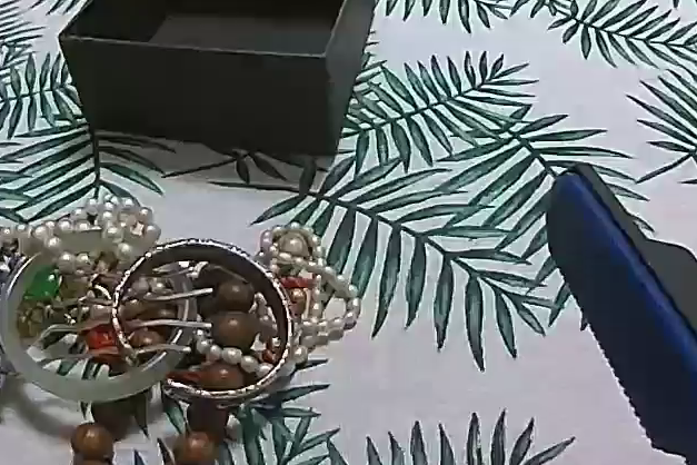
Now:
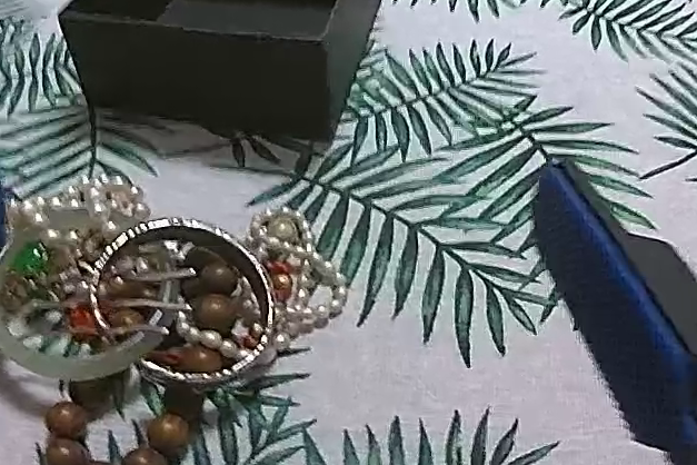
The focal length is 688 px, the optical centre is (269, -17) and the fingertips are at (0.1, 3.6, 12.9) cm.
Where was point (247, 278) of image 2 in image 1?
[263, 293]
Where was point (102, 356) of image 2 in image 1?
[124, 377]
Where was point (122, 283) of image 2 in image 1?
[138, 304]
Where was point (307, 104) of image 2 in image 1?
[309, 119]
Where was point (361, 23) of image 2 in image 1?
[358, 38]
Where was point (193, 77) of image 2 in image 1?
[196, 96]
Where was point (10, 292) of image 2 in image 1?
[26, 317]
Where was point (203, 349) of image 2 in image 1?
[224, 366]
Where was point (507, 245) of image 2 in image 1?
[512, 251]
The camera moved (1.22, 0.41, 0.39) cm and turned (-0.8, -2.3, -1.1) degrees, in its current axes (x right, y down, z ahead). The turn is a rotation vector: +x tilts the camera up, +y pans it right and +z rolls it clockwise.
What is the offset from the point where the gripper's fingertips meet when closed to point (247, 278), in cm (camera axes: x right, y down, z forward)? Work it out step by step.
Same point in image 1: (263, 293)
Lens distortion: large, but it has little effect on this depth
Without the rotation = (263, 293) rotated by (0.8, 2.3, 1.1) degrees = (285, 282)
Shift in x = 285 - 247 = 38 px
Pixels from centre = 285 - 269 = 16 px
Depth = (focal length × move right - pixels from centre × move ahead) / shift = (688 × 1.22 - 16 × 0.39) / 38 = (839.36 - 6.24) / 38 = 833.12 / 38 = 21.9 cm
Right of the camera ≈ -0.7 cm
Down from the camera ≈ 10.0 cm
Offset = (right, down, depth) - fingertips = (-0.7, 10.0, 21.9) - (0.1, 3.6, 12.9) = (-0.8, 6.4, 9.0) cm
Between the fingers? no
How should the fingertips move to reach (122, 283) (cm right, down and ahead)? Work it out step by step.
Same point in image 1: (138, 304)
Lens distortion: large, but it has little effect on this depth
Without the rotation = (138, 304) rotated by (0.8, 2.3, 1.1) degrees = (161, 288)
Shift in x = 161 - 122 = 39 px
Pixels from centre = 161 - 269 = -108 px
Depth = (focal length × move right - pixels from centre × move ahead) / shift = (688 × 1.22 - (-108) × 0.39) / 39 = (839.36 - (-42.12)) / 39 = 881.48 / 39 = 22.6 cm
Right of the camera ≈ -5.2 cm
Down from the camera ≈ 10.8 cm
Offset = (right, down, depth) - fingertips = (-5.2, 10.8, 22.6) - (0.1, 3.6, 12.9) = (-5.3, 7.2, 9.7) cm
Between the fingers? no
